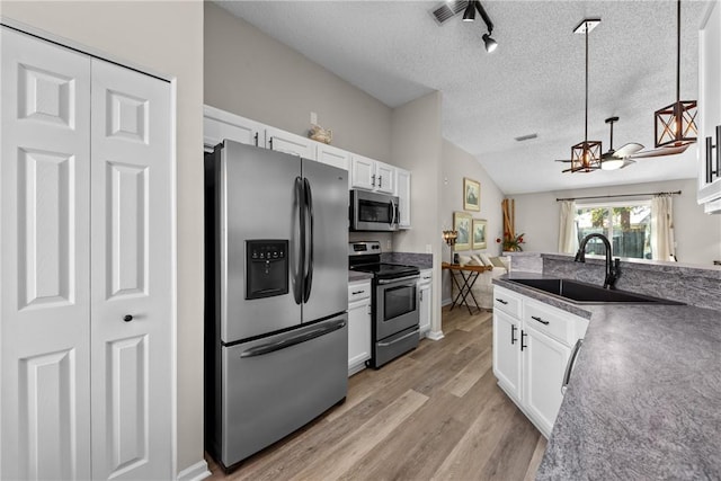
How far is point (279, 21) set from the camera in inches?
97.3

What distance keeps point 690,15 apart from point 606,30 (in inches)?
21.1

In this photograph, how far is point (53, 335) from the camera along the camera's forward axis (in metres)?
1.16

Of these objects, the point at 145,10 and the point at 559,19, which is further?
the point at 559,19

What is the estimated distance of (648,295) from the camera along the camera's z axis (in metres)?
1.69

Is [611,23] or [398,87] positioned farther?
[398,87]

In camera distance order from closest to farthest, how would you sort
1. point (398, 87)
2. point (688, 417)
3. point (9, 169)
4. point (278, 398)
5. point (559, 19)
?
point (688, 417) → point (9, 169) → point (278, 398) → point (559, 19) → point (398, 87)

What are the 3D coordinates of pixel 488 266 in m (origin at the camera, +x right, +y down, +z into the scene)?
(2.11, 0.43, 4.82)

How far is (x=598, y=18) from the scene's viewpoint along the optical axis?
2.29 m

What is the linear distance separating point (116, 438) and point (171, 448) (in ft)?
0.84

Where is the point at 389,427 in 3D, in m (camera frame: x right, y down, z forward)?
(0.19, 1.25, 1.95)

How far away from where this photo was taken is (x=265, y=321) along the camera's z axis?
1701 millimetres

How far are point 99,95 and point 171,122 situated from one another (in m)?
0.27

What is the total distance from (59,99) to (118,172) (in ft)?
1.05

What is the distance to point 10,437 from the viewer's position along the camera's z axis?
42.8 inches

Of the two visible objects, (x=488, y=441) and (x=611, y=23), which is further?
(x=611, y=23)

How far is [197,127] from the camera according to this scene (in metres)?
1.54

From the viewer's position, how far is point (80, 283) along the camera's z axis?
1.21 metres

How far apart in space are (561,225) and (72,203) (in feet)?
28.8

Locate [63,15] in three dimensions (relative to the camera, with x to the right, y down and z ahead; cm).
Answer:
(-118, -89, 116)

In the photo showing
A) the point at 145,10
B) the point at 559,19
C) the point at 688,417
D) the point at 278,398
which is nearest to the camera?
the point at 688,417

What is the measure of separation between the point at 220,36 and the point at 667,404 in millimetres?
3144

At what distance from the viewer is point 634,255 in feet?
22.3
